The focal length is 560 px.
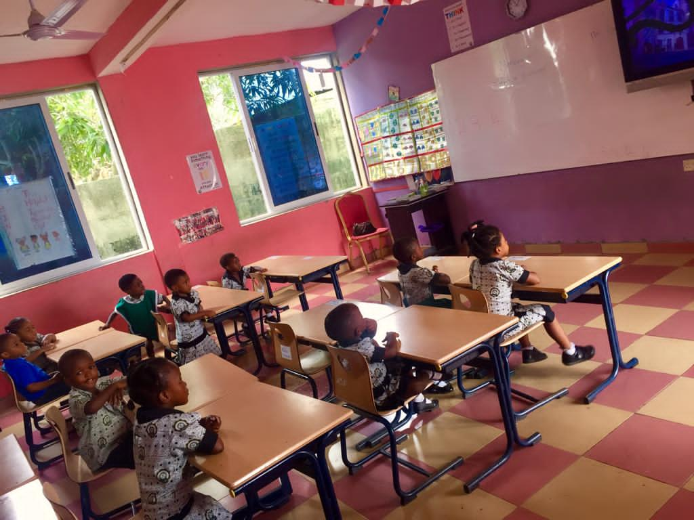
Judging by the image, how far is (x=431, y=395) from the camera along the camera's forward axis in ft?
10.8

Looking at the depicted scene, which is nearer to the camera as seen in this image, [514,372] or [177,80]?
[514,372]

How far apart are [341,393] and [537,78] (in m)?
3.73

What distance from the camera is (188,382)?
2.64 metres

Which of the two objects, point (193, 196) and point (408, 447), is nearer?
point (408, 447)

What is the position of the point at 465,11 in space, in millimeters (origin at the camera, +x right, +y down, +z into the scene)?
(1147, -2402, 5355)

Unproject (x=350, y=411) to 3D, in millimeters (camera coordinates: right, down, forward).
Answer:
(13, 526, 1927)

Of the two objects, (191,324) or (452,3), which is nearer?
(191,324)

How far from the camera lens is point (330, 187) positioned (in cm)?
726

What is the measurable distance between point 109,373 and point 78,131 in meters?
2.85

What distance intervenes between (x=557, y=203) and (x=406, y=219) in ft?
5.50

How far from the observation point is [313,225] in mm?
6914

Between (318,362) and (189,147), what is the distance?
3676 mm

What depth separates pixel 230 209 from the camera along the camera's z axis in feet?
20.6

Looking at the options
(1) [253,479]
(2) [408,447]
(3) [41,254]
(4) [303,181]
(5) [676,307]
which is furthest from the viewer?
(4) [303,181]

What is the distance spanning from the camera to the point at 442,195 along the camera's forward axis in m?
6.41

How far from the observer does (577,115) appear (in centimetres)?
478

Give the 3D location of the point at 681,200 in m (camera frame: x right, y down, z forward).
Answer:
(2.62, -0.46, 4.34)

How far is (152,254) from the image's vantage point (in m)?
5.78

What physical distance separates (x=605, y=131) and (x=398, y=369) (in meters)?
3.23

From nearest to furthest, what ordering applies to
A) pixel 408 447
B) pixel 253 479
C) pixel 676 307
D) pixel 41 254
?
pixel 253 479 < pixel 408 447 < pixel 676 307 < pixel 41 254

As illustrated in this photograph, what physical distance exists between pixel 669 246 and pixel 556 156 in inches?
48.6

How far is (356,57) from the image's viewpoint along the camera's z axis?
6.29 m
